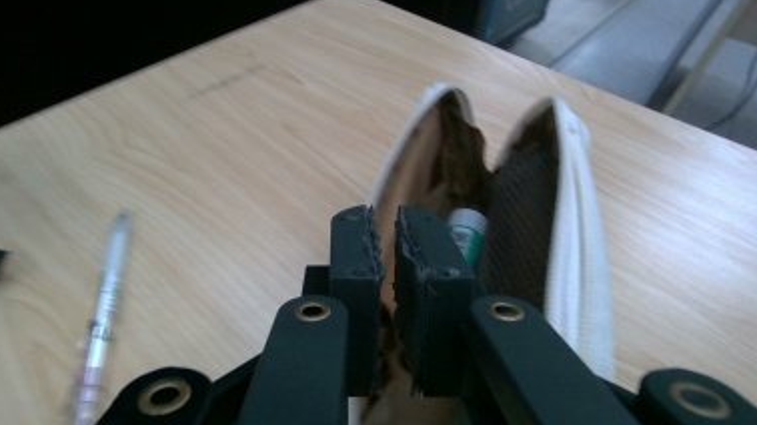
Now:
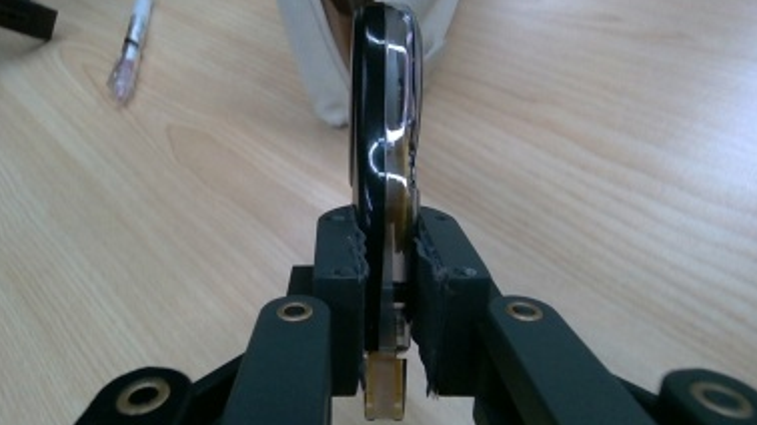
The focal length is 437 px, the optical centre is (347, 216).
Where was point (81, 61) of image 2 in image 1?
[32, 334]
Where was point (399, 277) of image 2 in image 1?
moved
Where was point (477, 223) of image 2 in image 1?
out of view
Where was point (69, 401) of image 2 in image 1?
out of view
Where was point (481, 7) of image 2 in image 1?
hidden
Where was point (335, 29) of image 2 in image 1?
out of view
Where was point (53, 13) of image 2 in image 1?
out of view
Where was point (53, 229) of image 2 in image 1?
out of view
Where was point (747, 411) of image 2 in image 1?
on the gripper
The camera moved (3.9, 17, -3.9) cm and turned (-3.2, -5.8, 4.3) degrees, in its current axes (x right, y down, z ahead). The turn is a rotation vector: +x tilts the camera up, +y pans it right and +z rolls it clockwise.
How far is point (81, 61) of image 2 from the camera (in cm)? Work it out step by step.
Same point in image 1: (32, 334)
Lens distortion: small
Corrected for the turn = (32, 334) rotated by (3.2, 5.8, -4.3) degrees = (106, 322)
Disparity in y = 322 - 61 = 261 px
Pixels from centre = 322 - 216 = 106 px
Depth = (focal length × move down - pixels from centre × move ahead) / disparity = (437 × 17 - 106 × (-3.9)) / 261 = (7429 - (-413.4)) / 261 = 7842.4 / 261 = 30.0 cm
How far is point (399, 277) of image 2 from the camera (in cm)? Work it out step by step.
Same point in image 1: it moved, so can't triangulate
Depth by eye ≈ 9.0 cm
